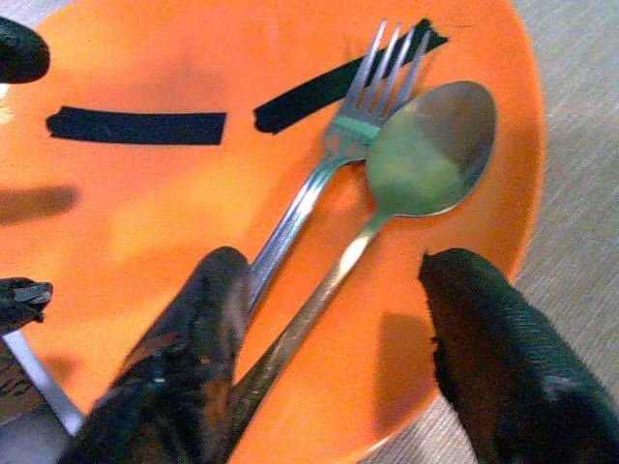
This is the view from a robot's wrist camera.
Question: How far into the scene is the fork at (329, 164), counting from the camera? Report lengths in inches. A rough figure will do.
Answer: About 6 inches.

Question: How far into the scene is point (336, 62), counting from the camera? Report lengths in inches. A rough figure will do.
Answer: About 7 inches.

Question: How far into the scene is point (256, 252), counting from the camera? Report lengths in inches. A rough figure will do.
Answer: About 5 inches.

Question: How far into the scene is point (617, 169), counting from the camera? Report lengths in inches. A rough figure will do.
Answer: About 6 inches.

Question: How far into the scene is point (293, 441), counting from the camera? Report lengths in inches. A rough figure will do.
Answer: About 4 inches.

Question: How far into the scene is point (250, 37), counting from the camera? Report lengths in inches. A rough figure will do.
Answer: About 7 inches.

